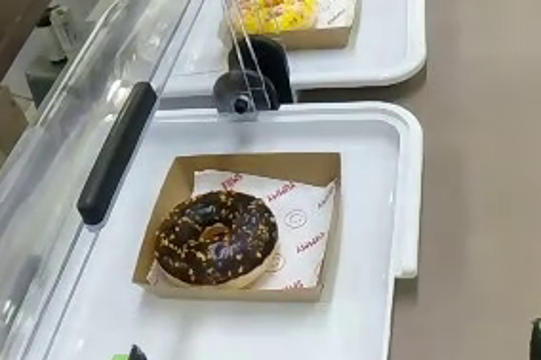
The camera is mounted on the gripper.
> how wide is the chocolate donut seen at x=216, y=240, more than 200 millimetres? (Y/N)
N.
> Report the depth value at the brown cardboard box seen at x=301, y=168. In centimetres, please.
56 centimetres.
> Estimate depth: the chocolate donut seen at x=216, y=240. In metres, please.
0.51 metres.
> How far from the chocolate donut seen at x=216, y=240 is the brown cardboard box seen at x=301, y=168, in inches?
4 inches.
